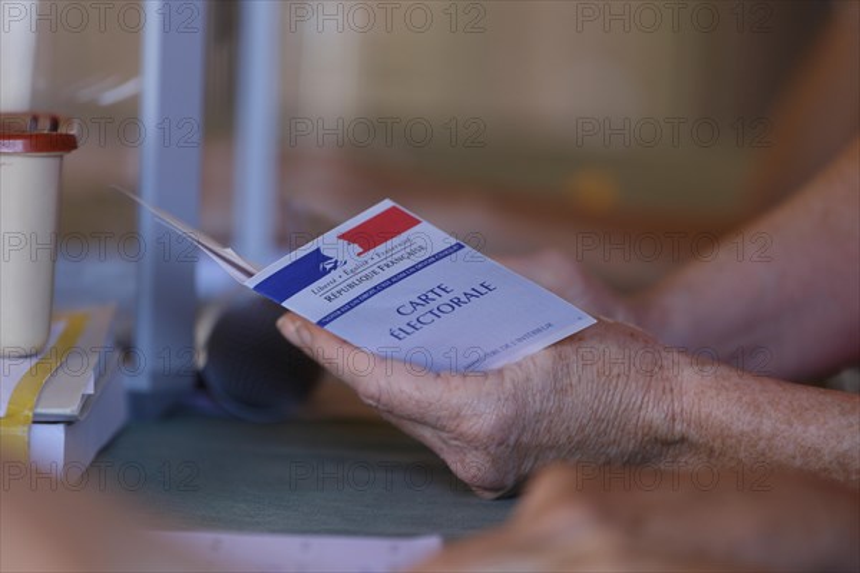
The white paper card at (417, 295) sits 67.8 cm from the camera.
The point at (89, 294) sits 91.8 cm from the camera.
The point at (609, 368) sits 71.8 cm from the camera.
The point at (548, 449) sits 71.1 cm from the camera.
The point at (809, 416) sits 70.2 cm from the camera.
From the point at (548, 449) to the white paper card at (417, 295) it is 8.3 cm.
